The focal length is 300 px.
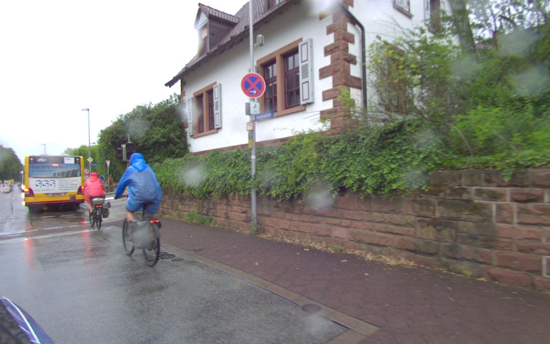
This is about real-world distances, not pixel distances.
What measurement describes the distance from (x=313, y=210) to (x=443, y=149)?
8.14 ft

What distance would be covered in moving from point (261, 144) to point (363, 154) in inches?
217

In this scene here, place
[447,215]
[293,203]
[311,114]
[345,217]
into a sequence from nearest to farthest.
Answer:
[447,215] → [345,217] → [293,203] → [311,114]

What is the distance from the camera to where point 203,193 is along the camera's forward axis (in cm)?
912

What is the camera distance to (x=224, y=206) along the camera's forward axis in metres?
8.50

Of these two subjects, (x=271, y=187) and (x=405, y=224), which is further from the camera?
(x=271, y=187)

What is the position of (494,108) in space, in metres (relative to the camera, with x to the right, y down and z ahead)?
(4.94, -1.39, 6.96)

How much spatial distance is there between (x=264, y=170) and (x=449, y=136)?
3860mm

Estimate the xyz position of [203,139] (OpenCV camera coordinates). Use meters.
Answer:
(-3.21, -1.44, 13.56)

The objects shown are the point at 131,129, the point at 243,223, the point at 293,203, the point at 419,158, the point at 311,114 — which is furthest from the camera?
the point at 131,129

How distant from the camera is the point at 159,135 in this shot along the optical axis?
555 inches

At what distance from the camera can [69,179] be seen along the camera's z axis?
14.9 meters

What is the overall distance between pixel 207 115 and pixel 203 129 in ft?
4.07

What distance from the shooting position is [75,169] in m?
15.1

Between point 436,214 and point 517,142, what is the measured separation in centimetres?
179

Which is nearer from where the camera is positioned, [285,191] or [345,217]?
[345,217]

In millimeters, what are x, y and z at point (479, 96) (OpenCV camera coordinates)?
(3924, -1405, 5911)

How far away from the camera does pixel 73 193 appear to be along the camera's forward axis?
14923 mm

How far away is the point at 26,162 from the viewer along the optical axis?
13867 millimetres

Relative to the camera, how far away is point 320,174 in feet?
18.9

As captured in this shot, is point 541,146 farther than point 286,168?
No

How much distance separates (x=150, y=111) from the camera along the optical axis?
601 inches

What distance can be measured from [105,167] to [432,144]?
32.9 metres
